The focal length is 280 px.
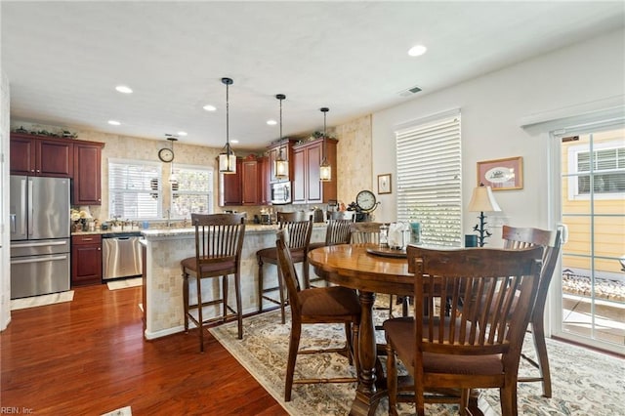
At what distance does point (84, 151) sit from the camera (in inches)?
190

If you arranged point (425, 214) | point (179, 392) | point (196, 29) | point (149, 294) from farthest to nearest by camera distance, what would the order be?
point (425, 214) > point (149, 294) > point (196, 29) > point (179, 392)

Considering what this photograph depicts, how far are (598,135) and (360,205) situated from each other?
2.65m

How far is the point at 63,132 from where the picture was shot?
476cm

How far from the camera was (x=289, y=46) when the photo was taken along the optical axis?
2541 millimetres

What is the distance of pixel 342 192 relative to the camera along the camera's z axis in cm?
501

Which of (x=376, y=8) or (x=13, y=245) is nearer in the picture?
(x=376, y=8)

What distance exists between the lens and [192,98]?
12.1ft

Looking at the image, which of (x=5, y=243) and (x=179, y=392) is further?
(x=5, y=243)

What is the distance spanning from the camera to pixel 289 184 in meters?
5.64

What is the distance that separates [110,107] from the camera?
3996mm

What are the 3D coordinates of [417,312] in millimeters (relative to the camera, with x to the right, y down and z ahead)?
(426, 422, 1149)

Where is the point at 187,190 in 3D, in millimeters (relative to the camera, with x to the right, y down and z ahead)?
(-2800, -381, 6320)

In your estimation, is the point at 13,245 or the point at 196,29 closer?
the point at 196,29

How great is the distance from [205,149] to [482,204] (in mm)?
5729

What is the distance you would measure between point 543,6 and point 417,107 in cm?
178

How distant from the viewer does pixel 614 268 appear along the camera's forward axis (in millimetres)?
2496

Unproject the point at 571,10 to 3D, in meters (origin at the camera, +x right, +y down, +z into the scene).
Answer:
(1.93, -1.47, 2.11)

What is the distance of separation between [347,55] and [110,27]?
1.98 meters

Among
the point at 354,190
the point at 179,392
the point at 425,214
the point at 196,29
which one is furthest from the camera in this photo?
the point at 354,190

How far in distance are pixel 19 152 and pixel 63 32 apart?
311 centimetres

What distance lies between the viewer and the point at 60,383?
2.01m

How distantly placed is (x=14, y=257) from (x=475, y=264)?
5623 mm
